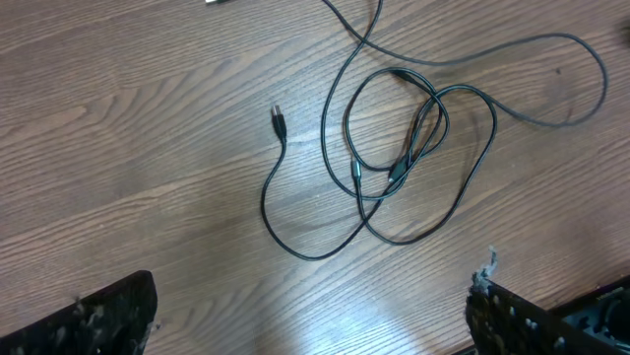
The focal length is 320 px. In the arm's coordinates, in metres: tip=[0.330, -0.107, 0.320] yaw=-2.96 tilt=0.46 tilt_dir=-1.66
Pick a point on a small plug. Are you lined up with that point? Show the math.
Small plug: pixel (277, 113)
Where the gripper would land: (282, 199)
Error right in the image ~ -0.007 m
Error up in the image ~ 0.111 m
Image right, in the arm's axes = (cos(yaw), sin(yaw)) = (cos(-2.96), sin(-2.96)) = (-0.984, -0.181)
Image up, in the arm's axes = (-sin(yaw), cos(yaw)) = (0.181, -0.984)
Move = error right * image right + error up * image up = -0.007 * (-0.984, -0.181) + 0.111 * (0.181, -0.984) = (0.027, -0.108) m
Target = tip + move = (0.330, -0.107) + (0.027, -0.108) = (0.357, -0.215) m
Length of the move = sqrt(0.027**2 + (-0.108)**2) = 0.111 m
Lined up (within 0.02 m)? 0.111 >= 0.02, so no
